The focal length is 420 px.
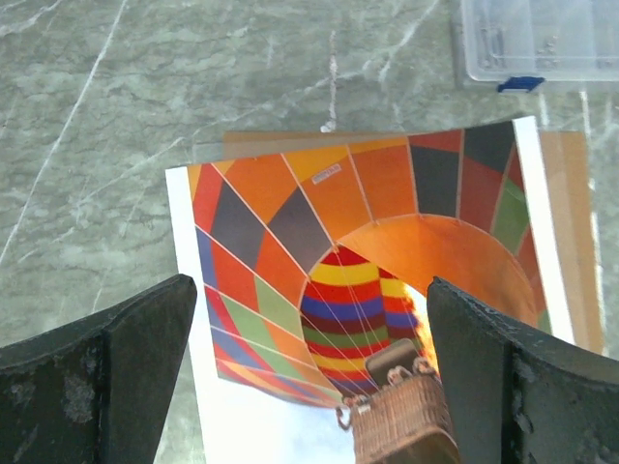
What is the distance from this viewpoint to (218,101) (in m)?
0.337

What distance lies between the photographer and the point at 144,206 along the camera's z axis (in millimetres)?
326

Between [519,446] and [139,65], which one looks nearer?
[519,446]

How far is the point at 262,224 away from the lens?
0.323 metres

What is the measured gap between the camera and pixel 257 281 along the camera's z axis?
1.045ft

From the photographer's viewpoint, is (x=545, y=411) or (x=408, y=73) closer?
(x=545, y=411)

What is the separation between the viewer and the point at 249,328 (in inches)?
12.40

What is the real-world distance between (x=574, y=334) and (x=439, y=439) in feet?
0.455

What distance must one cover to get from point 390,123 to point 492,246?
0.131 meters

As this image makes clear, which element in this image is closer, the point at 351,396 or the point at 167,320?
the point at 167,320

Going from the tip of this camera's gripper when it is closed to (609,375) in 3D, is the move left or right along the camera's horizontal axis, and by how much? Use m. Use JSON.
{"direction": "right", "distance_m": 0.047}

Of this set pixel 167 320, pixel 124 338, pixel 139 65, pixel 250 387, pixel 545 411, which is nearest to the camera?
pixel 545 411

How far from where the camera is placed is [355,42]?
0.349 m

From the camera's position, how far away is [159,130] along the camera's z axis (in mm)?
332

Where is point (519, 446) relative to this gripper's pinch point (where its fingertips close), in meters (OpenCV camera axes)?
(0.040, 0.022, -0.073)

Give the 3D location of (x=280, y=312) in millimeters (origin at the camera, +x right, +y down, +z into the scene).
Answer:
(-21, 61, 317)

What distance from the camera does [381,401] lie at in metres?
0.316

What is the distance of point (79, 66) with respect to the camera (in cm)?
33.4

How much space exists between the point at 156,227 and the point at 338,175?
0.146 m

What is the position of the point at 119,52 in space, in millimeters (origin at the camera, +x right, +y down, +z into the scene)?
(-151, -143, 337)

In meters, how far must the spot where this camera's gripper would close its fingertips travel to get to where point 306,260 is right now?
0.173

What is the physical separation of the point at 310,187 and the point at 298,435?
0.618ft

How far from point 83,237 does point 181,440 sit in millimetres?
169

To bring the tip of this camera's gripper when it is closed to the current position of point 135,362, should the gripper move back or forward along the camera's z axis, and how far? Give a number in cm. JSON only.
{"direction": "back", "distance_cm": 4.5}

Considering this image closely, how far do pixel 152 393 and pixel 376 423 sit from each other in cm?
24.4

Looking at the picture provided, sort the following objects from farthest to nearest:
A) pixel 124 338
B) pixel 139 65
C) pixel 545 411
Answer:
pixel 139 65
pixel 124 338
pixel 545 411

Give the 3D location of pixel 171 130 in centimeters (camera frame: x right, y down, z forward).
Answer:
(-10.8, -8.0, 33.3)
